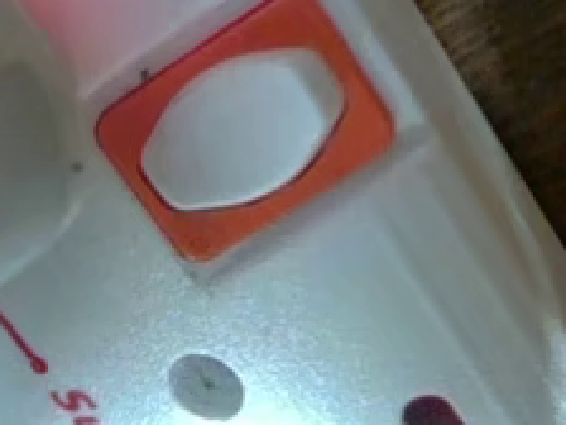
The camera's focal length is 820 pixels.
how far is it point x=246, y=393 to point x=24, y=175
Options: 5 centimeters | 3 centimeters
3 centimeters
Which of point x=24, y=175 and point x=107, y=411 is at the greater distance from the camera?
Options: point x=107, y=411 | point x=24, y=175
point x=107, y=411
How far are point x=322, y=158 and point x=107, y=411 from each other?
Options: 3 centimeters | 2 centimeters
3 centimeters
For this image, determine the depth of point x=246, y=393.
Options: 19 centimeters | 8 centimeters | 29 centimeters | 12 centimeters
8 centimeters
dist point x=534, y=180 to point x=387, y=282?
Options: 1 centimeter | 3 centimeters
3 centimeters
